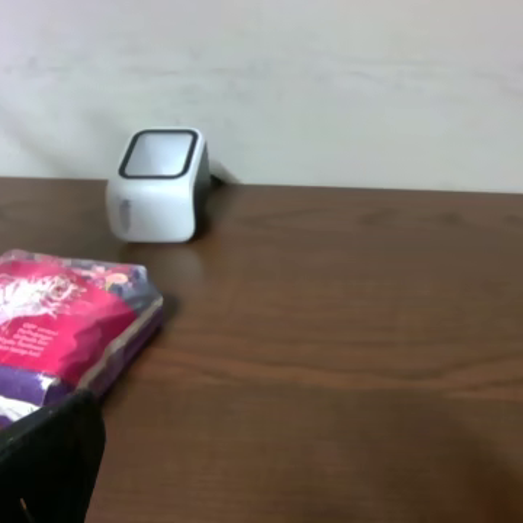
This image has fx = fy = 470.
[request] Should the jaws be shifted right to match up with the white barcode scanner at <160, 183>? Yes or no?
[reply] no
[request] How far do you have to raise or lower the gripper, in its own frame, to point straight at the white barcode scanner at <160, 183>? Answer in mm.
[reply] down: 51
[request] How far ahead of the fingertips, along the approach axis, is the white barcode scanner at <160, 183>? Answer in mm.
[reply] 373
